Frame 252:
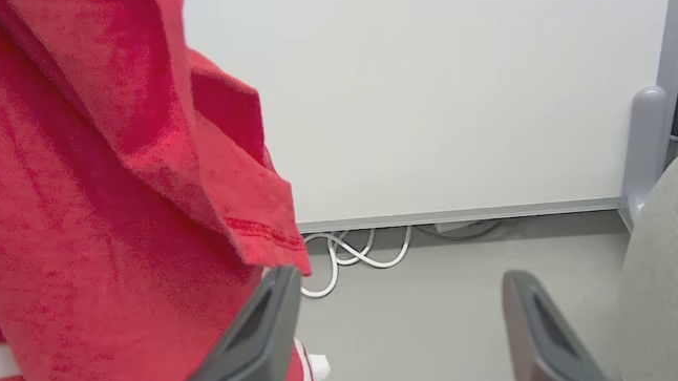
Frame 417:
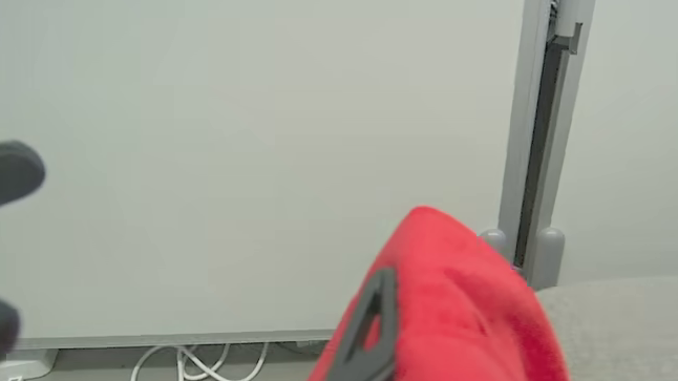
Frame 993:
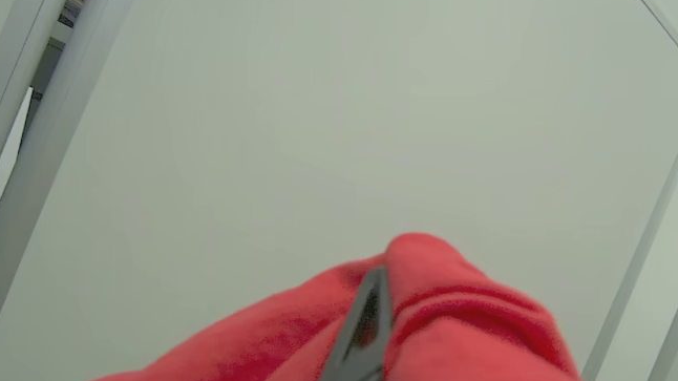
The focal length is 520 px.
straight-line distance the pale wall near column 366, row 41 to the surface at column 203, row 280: 0.35 metres
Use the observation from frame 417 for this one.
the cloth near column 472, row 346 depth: 0.08 metres
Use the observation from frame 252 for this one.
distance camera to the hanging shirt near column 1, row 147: 0.13 metres
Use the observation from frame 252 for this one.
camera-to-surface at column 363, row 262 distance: 0.84 metres
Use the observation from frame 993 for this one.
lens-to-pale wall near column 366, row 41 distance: 0.65 metres
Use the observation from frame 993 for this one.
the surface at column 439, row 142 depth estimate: 0.74 metres
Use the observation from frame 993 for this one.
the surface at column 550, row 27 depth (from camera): 0.81 metres
